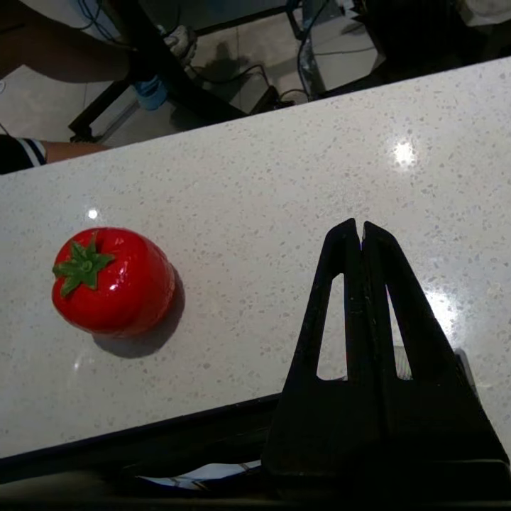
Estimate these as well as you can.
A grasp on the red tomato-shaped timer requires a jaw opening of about 0.075 metres.
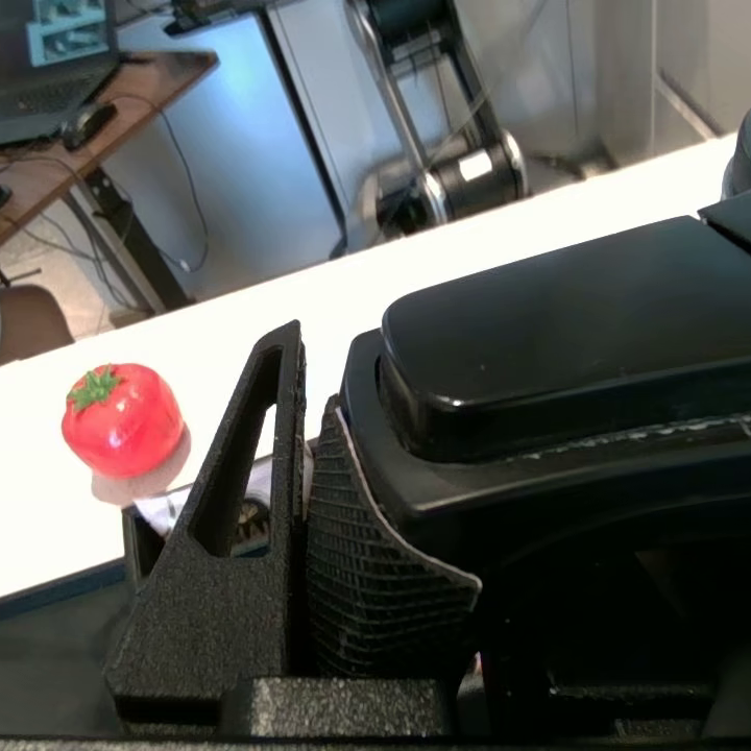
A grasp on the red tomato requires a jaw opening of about 0.081 metres.
